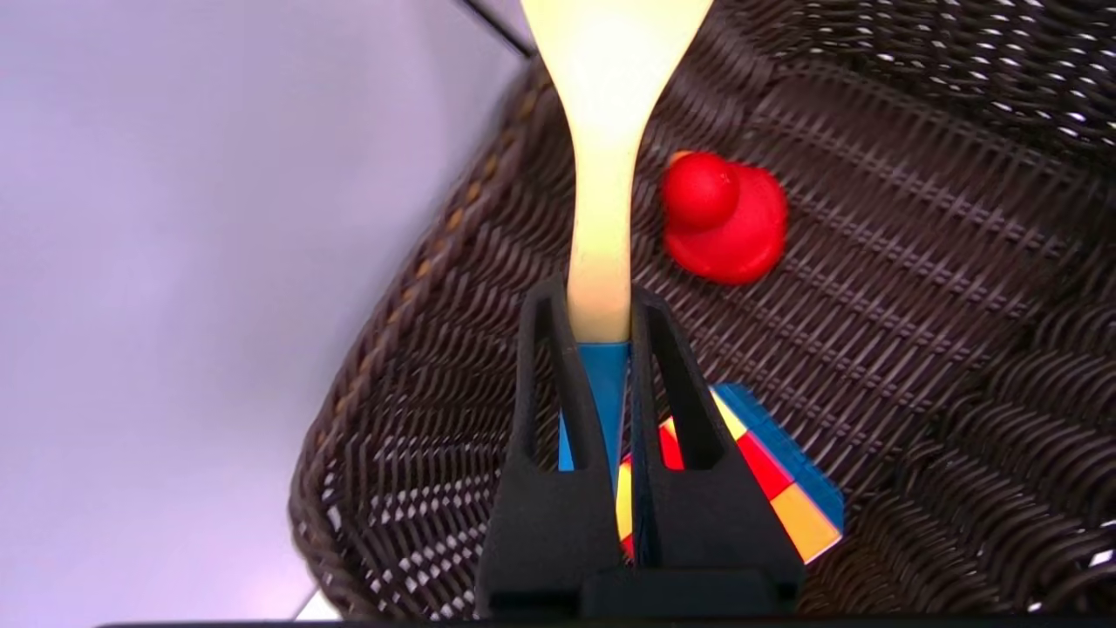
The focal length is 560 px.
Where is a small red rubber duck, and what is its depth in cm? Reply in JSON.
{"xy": [722, 197], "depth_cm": 19.7}
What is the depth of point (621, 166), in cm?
11.9
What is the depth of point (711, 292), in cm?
23.6
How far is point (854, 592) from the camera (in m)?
0.183
